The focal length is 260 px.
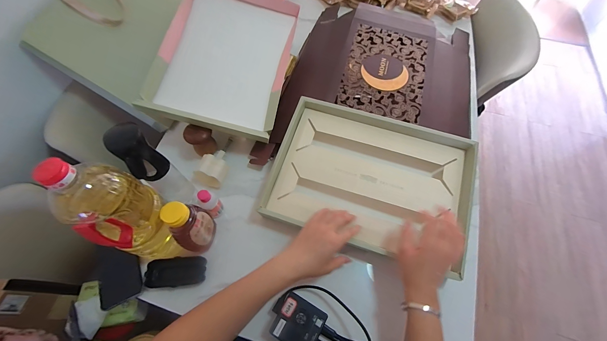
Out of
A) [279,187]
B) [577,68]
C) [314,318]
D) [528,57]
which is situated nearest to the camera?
[314,318]

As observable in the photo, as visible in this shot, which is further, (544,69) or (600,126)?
(544,69)

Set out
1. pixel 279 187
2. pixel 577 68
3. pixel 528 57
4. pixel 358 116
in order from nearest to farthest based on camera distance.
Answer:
pixel 279 187 < pixel 358 116 < pixel 528 57 < pixel 577 68

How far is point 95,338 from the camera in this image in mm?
585

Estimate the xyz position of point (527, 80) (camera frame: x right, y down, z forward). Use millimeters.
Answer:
(1496, -601, 1727)

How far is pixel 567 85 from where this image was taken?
171.9cm

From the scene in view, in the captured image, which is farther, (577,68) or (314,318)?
(577,68)

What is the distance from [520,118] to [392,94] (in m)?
1.430

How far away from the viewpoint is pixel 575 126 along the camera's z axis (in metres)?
1.557

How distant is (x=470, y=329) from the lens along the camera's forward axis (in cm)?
46.7

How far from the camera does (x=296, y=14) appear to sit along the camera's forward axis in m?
0.739

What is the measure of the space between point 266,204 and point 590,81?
239.1 cm

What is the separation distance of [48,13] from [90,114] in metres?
0.217

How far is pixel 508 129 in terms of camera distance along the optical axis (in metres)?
1.566

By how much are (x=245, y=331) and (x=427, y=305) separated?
12.38 inches

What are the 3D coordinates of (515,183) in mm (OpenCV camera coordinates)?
(1145, 69, 1394)

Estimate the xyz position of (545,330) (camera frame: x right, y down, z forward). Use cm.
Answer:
(100.1, 66.5, 107.1)

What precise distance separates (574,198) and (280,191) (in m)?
1.648

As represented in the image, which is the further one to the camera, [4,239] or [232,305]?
[4,239]

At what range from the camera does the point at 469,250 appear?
53.4 centimetres

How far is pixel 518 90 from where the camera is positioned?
1685 mm

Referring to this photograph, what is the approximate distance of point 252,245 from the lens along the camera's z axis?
0.569 meters

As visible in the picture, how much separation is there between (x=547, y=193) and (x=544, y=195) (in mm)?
23
